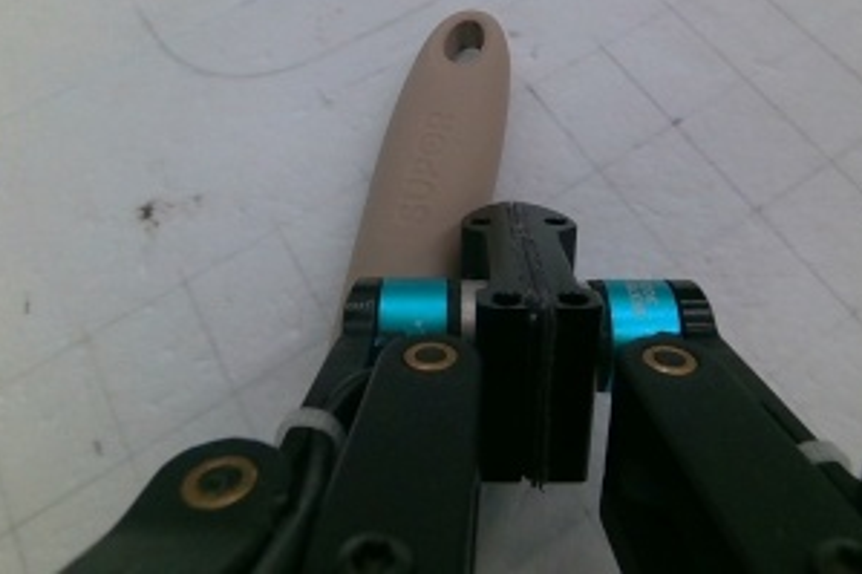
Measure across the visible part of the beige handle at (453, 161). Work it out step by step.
True span ≈ 1.8 cm
Opposite edges: (383, 141), (494, 173)
Apparent span = √((494 − 383)² + (173 − 141)²) = 116 px
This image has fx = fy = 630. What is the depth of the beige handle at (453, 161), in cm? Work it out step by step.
Depth = focal length × true span ÷ apparent span = 630 × 1.8 ÷ 116 = 9.8 cm
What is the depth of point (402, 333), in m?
0.077
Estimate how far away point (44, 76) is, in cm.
13.8
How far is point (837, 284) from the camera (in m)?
0.111
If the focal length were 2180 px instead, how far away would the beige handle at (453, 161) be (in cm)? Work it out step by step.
Depth = focal length × true span ÷ apparent span = 2180 × 1.8 ÷ 116 = 33.8 cm
